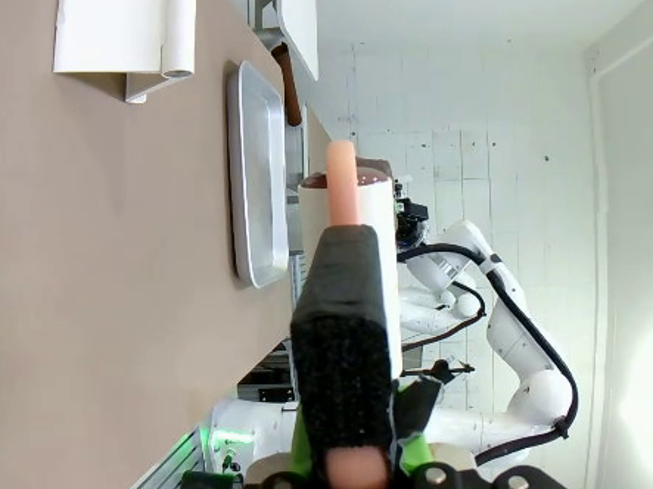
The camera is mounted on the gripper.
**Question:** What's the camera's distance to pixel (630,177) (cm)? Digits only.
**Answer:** 332

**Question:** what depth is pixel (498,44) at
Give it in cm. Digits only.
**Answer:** 407

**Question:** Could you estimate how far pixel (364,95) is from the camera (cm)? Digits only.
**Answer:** 428

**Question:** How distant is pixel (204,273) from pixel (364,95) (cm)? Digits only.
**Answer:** 385

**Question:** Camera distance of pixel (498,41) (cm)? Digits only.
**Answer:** 397

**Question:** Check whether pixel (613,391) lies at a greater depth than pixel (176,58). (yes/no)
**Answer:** yes

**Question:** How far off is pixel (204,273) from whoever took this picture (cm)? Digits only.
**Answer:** 67

